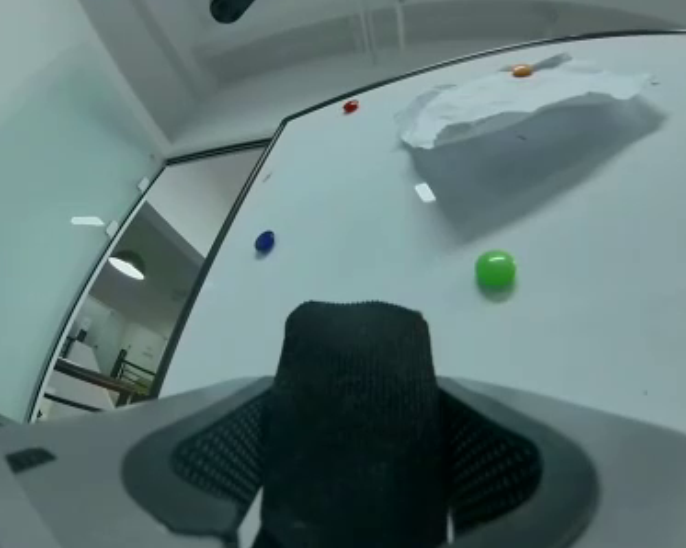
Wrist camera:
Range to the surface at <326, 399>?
about 9.5 cm

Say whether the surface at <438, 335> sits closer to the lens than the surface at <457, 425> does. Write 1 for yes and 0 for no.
0

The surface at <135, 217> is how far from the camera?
about 143.8 cm

